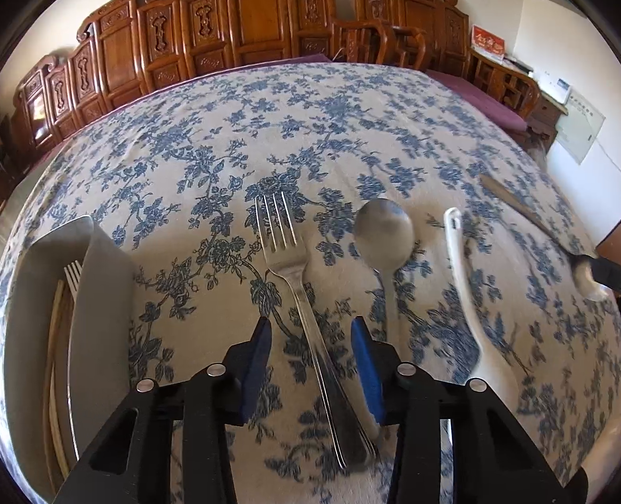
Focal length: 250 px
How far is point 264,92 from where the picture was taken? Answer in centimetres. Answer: 33.2 centimetres
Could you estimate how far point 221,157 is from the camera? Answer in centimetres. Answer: 22.5 centimetres
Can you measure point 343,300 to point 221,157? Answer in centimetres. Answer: 18.5 centimetres
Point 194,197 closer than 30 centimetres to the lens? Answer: yep
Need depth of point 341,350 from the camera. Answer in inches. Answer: 5.0 inches
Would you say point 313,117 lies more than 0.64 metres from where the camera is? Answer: nope
